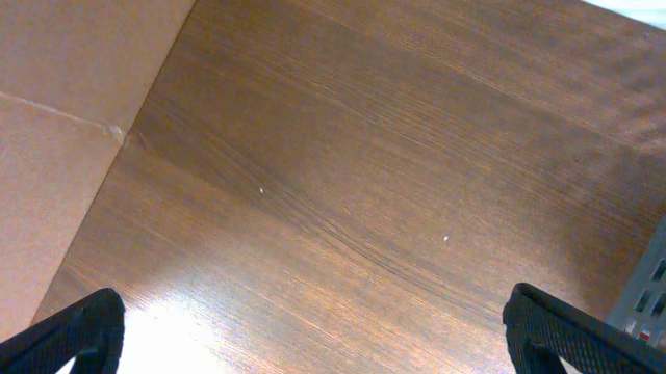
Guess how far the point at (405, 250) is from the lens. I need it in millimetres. 425 millimeters.
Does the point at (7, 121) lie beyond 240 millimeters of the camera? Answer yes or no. Yes.
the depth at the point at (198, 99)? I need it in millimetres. 477 millimeters.
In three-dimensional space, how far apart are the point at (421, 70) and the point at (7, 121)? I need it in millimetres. 474 millimeters.
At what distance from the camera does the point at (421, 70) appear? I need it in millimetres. 441 millimeters.
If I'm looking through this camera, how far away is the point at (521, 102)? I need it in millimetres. 422 millimeters.
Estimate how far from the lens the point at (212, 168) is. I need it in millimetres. 466 millimeters.
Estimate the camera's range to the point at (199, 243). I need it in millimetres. 460 millimeters.
